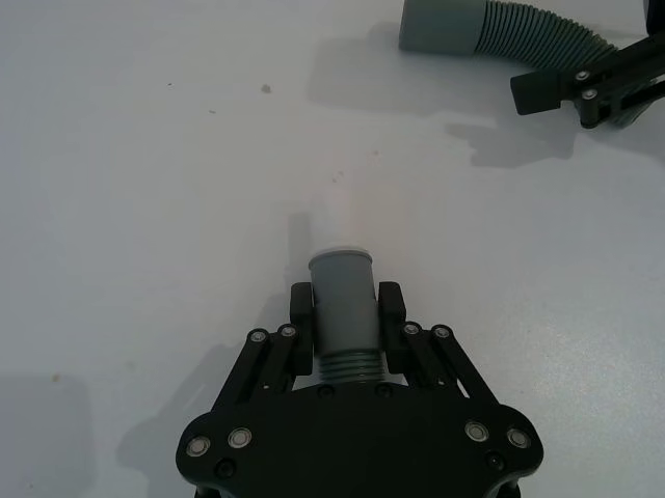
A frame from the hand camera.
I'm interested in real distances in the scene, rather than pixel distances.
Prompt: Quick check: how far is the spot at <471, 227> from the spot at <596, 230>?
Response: 2.8 in

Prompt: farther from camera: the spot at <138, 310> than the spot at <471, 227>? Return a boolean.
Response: False

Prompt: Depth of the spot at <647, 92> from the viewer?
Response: 7.4 in

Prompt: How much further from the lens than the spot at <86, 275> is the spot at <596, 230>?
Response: 2.0 in

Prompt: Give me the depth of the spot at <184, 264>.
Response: 6.9 in

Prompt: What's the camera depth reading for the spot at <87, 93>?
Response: 7.9 in

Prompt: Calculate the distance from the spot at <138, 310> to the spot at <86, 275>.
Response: 1.0 in

